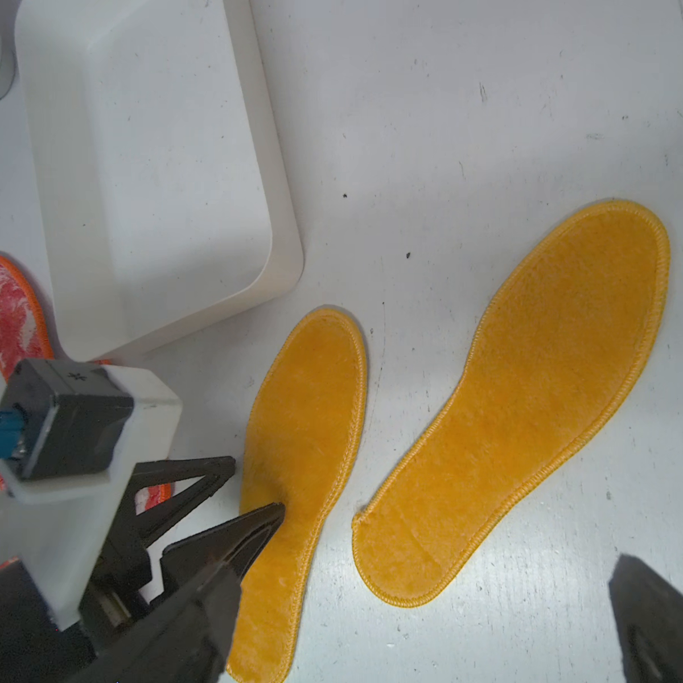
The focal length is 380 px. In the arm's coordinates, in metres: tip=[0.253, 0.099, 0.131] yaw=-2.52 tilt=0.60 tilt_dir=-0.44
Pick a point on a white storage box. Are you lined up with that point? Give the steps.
White storage box: at (153, 177)
Where the gripper would land if lowered vertically: (464, 467)
Offset right in the picture ≈ -0.237 m
Offset up in the picture ≈ 0.188 m
Picture right, in the arm's axes = (cos(yaw), sin(yaw)) = (cos(-2.52), sin(-2.52)) = (-0.813, -0.582)
Picture up, in the arm's axes = (-sin(yaw), cos(yaw)) = (0.582, -0.813)
Move = offset right × picture right + offset up × picture up = -0.237 × (-0.813, -0.582) + 0.188 × (0.582, -0.813) = (0.302, -0.015) m
Target = tip + move = (0.253, 0.099) + (0.302, -0.015) = (0.555, 0.084) m
Length of the move = √(0.302² + (-0.015)²) = 0.302 m
Lined up (within 0.02 m)? 0.302 ≥ 0.02, so no
